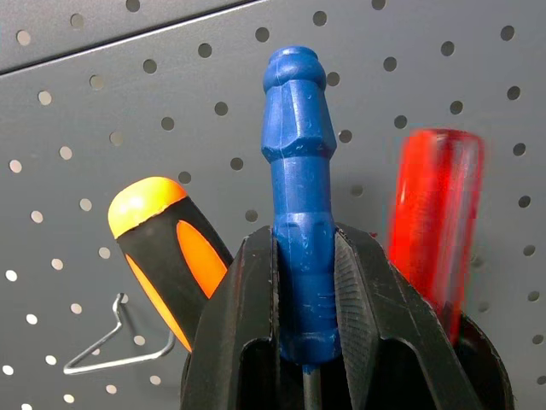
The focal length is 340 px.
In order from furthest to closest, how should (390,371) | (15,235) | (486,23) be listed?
(15,235) → (486,23) → (390,371)

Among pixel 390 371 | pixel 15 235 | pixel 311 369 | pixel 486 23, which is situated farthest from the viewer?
pixel 15 235

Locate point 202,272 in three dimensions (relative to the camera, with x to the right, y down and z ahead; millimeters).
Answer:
(-21, 20, 105)

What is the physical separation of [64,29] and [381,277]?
7.68 inches

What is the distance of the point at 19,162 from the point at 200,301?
0.517 ft

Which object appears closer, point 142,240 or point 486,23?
point 142,240

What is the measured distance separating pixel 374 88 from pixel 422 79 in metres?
0.025

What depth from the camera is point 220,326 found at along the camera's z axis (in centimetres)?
6.3

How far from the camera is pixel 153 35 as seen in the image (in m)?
0.171

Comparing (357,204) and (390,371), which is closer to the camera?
(390,371)

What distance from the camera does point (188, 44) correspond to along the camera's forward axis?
172 millimetres

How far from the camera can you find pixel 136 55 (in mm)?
173

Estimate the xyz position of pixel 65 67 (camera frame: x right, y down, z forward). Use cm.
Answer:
(-10.7, -7.3, 17.5)

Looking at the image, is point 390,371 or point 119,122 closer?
point 390,371

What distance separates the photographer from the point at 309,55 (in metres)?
0.098

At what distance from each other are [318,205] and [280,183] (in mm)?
12

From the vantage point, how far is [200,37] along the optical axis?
171mm

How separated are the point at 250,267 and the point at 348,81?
0.444 ft

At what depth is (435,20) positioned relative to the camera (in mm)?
166

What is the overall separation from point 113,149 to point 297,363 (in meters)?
0.154

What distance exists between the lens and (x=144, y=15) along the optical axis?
0.169 m

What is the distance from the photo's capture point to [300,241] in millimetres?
87

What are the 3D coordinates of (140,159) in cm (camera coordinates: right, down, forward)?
(-7.2, -2.7, 18.7)
